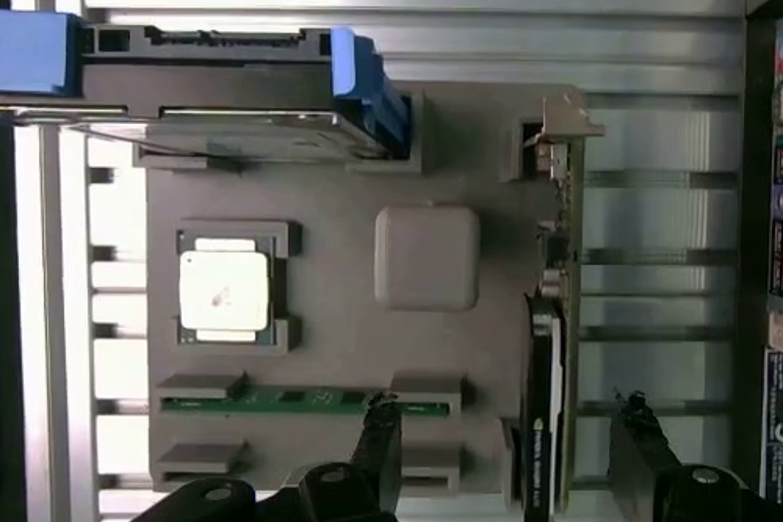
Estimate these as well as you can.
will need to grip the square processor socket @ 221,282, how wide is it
About 4.2 centimetres
